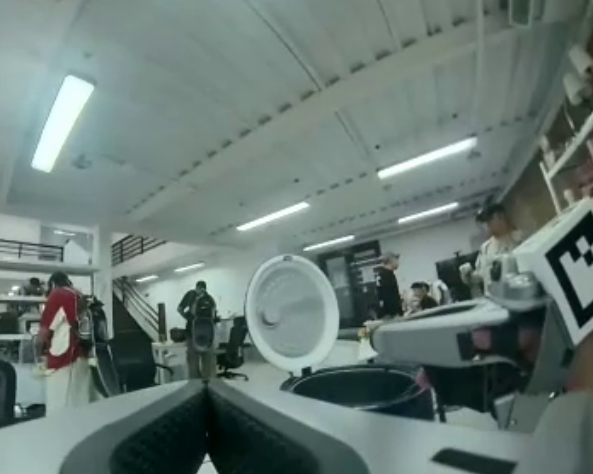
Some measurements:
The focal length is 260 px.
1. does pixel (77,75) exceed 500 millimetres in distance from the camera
yes
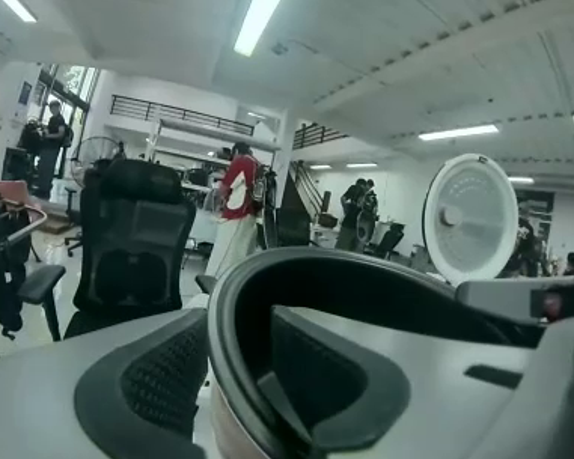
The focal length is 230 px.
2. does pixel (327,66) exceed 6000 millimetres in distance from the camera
no
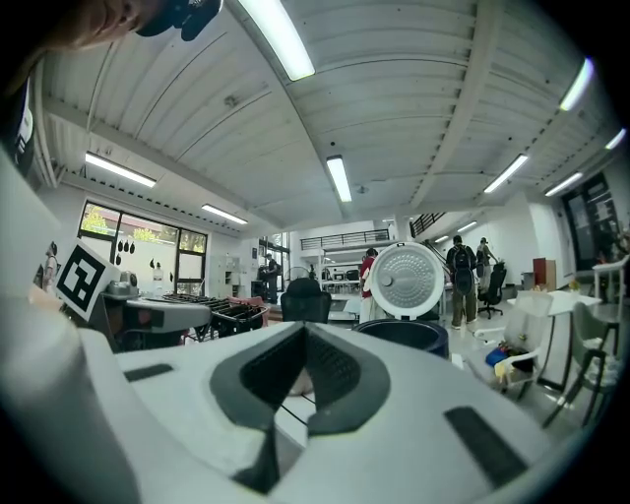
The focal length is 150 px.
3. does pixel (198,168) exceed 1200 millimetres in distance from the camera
yes
